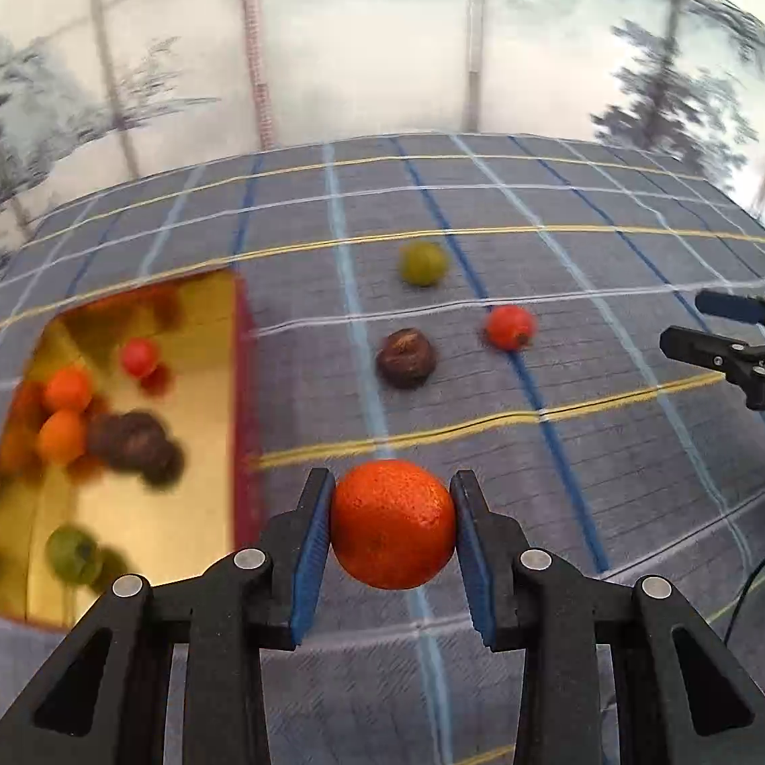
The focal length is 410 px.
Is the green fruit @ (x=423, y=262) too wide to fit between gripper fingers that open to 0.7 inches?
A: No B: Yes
B

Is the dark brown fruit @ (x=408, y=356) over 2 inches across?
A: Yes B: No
B

